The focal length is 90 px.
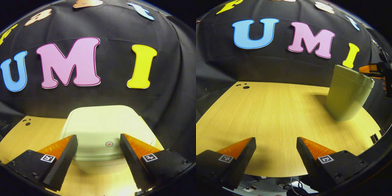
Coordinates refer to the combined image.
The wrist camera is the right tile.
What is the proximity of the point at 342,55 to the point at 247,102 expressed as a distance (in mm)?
860

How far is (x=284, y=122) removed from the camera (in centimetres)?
37.3

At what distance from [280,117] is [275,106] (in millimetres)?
86

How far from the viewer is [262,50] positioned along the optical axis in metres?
0.496

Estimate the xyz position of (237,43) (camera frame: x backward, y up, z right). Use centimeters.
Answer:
(-38.5, 43.8, -35.2)

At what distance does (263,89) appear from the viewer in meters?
0.623

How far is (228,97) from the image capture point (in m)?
0.444

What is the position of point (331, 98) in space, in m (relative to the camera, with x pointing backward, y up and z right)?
(-0.493, -0.001, 0.226)

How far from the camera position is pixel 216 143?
0.578 feet

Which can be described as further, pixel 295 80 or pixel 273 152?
pixel 295 80

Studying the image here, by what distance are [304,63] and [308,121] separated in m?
0.485

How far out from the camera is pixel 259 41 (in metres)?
0.434

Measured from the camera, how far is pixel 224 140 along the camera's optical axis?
20.7 cm

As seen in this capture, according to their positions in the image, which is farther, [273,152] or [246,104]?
[246,104]

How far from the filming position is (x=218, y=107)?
33.8 cm

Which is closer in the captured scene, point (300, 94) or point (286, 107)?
point (286, 107)

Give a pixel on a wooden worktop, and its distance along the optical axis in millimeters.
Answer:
(270, 114), 401 millimeters

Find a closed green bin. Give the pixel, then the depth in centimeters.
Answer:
(347, 96), 35.6 centimeters

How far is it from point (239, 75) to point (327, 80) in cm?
77.5
